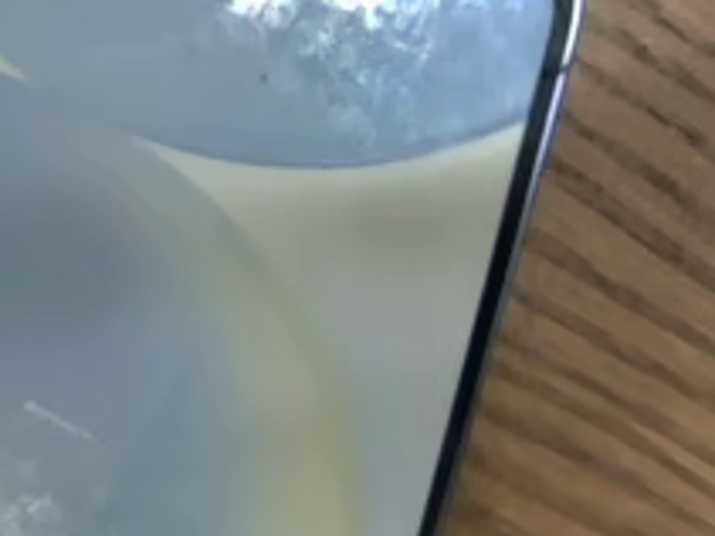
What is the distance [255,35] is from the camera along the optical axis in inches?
3.44

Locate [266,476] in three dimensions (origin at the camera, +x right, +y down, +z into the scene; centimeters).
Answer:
(-0.9, 2.0, 10.4)

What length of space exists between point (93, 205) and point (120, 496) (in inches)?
1.15

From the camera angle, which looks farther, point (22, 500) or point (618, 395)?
point (618, 395)

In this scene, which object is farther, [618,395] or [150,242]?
[618,395]

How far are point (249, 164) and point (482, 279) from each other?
0.077 feet

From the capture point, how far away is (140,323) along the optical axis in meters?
0.095

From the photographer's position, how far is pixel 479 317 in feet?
0.339

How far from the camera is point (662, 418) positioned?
0.125 metres

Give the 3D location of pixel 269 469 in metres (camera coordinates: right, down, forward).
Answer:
(-0.008, 0.019, 0.103)

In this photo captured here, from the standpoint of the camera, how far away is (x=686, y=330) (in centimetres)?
12.1

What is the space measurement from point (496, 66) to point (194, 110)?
0.96 inches

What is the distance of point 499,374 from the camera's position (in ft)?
0.385

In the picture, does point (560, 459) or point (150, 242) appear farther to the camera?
point (560, 459)

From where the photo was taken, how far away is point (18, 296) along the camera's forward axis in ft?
0.298

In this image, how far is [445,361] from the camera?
0.103 meters

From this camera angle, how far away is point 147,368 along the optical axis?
0.096 metres

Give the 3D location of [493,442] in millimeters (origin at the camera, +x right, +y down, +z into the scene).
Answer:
(13, 18, 120)

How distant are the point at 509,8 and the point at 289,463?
44 millimetres

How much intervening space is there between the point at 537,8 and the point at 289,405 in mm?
39
